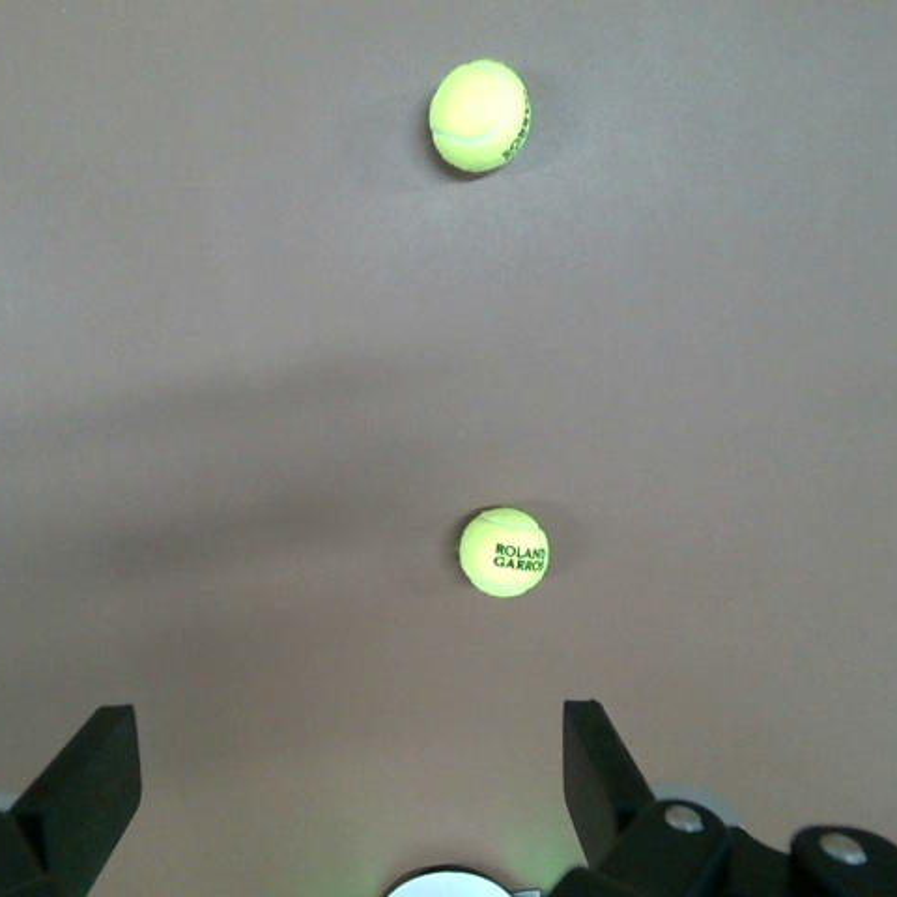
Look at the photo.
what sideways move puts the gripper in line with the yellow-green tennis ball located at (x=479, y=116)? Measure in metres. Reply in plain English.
0.065 m to the right, more or less.
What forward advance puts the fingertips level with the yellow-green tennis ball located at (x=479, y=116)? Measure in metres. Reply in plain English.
0.324 m along the approach axis.
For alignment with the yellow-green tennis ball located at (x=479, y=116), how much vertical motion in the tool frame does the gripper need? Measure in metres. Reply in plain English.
Shift 0.237 m up to line up.
